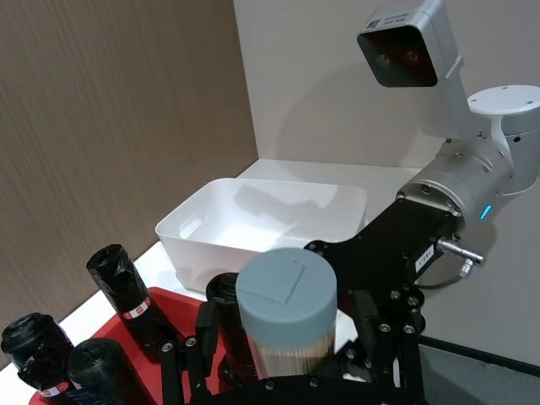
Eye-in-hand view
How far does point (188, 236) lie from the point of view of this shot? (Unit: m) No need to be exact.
0.58m
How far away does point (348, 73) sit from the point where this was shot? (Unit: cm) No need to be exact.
77cm
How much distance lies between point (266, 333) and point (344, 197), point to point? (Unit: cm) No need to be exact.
44cm
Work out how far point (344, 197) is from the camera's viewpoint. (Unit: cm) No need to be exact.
56cm
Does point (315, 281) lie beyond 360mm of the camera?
No
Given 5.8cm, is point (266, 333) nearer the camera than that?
No
